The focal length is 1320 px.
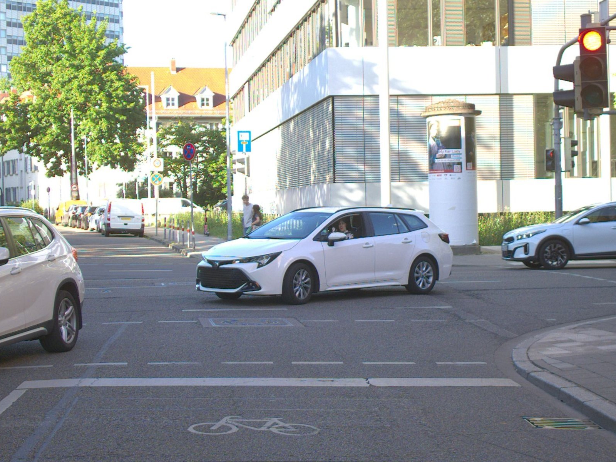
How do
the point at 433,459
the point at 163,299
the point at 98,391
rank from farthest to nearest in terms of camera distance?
1. the point at 163,299
2. the point at 98,391
3. the point at 433,459

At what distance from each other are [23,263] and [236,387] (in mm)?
2645

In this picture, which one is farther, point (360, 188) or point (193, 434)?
point (360, 188)

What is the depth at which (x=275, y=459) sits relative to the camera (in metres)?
8.09

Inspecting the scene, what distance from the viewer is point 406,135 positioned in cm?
4733

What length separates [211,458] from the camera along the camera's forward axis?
808cm

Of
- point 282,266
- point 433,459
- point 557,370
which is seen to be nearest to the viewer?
point 433,459

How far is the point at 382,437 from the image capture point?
8921mm

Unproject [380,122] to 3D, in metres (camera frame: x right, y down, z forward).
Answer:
(2.60, -3.85, 47.20)

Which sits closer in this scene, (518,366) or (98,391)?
(98,391)

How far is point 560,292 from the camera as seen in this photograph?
21.8 metres

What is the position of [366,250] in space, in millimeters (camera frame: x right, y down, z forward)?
(901, 294, 20229)

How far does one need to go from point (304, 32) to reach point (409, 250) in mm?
38589

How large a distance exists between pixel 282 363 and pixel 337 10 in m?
37.8

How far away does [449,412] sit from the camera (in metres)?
10.1

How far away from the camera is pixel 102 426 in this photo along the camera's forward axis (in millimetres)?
9201

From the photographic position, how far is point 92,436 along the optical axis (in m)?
8.77

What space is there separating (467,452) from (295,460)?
118 centimetres

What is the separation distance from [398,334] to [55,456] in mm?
7866

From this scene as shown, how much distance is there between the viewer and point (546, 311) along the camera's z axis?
18.4m

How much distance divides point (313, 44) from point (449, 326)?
1599 inches

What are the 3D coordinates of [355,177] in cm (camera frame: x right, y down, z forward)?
(171, -190, 4715)

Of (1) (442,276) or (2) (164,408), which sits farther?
(1) (442,276)
